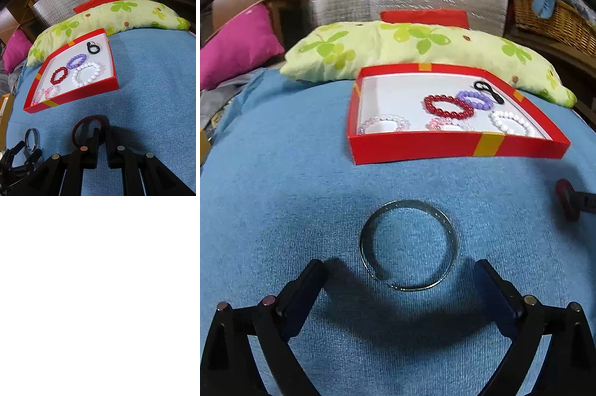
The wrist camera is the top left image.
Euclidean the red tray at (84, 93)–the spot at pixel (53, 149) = 0.118m
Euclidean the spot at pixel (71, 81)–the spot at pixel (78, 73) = 0.025m
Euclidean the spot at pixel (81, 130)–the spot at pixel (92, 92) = 0.064m
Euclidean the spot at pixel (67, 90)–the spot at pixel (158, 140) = 0.188m
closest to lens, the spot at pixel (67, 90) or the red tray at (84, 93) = the red tray at (84, 93)
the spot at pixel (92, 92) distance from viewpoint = 0.152m
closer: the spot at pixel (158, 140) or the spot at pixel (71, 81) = the spot at pixel (158, 140)
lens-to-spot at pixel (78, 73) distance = 0.207m
